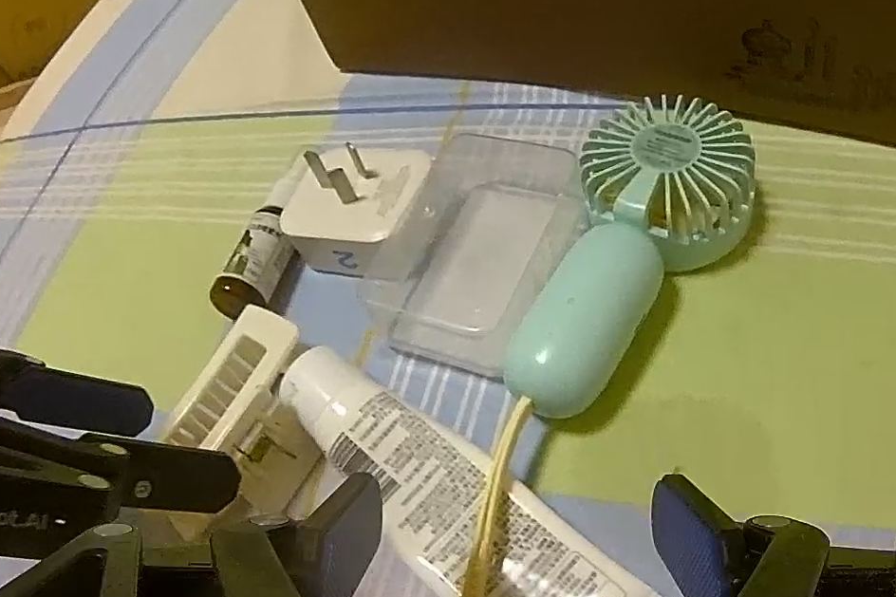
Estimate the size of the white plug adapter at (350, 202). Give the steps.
Actual span ≈ 5.4 cm
Opposite edges: (325, 272), (371, 148)
Span in the image = √((371 - 325)² + (272 - 148)²) = 132 px
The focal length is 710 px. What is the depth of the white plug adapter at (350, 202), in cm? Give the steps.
Depth = focal length · actual span / span in the image = 710 · 5.4 / 132 = 29.0 cm
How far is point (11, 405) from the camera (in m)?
0.186
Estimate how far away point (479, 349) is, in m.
0.248
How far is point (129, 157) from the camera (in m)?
0.376
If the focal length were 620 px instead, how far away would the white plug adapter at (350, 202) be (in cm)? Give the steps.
Depth = focal length · actual span / span in the image = 620 · 5.4 / 132 = 25.4 cm
